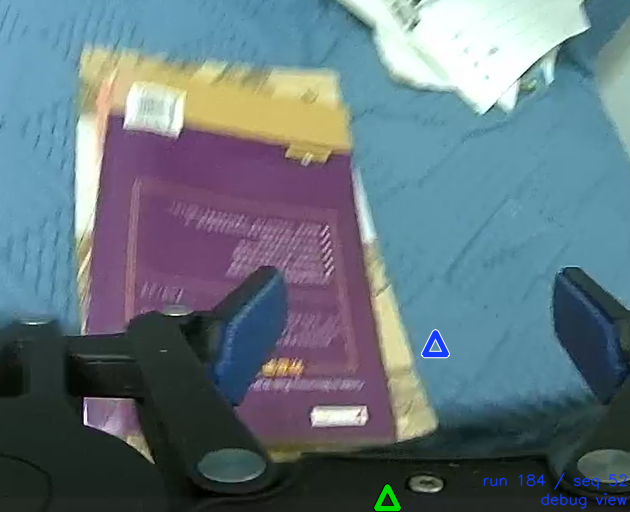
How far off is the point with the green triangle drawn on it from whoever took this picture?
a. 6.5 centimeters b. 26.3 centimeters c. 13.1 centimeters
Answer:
a
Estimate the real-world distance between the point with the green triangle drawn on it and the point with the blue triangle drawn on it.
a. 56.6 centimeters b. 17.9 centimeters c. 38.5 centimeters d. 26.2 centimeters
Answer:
c
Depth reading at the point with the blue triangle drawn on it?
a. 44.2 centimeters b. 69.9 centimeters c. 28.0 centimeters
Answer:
a
